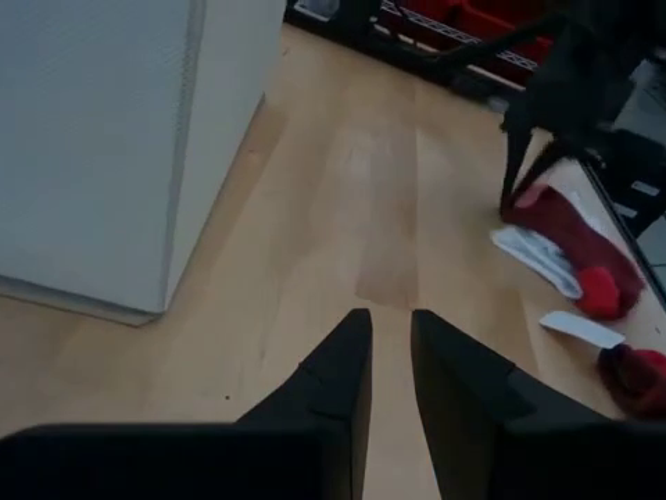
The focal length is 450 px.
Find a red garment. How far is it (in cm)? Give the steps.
Pixel: (544, 213)
Edges: (519, 199), (629, 309)
Apparent size = √((629 - 519)² + (309 - 199)²) = 156 px
True size ≈ 13.0 cm
Distance = focal length × true size / apparent size = 450 × 13.0 / 156 = 37.5 cm
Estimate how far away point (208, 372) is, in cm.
20.8
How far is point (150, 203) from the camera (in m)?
0.167
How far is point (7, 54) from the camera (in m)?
0.131
